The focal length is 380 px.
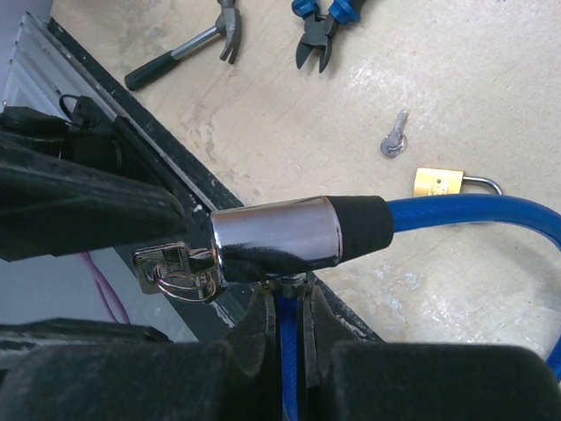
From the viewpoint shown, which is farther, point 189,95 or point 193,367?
point 189,95

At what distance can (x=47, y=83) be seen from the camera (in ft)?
1.78

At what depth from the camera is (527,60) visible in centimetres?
23.3

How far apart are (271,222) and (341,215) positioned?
0.02 m

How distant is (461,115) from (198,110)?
250 mm

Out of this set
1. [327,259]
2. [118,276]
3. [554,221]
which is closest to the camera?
[327,259]

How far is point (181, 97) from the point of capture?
0.40 metres

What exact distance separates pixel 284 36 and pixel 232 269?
0.28m

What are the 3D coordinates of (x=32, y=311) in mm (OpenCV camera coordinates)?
(-374, 153, 584)

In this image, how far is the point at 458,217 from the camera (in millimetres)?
139

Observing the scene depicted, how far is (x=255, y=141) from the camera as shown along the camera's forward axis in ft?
1.16

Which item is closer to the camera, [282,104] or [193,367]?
[193,367]

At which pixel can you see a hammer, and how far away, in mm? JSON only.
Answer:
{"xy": [181, 48], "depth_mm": 386}

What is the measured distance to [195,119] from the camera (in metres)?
0.39

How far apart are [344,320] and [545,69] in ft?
0.74

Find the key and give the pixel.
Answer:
[160, 263]

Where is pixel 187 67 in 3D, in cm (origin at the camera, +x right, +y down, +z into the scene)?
(-9.6, -14.7, 39.7)

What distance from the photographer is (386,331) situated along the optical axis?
0.29m

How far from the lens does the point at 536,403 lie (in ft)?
0.10
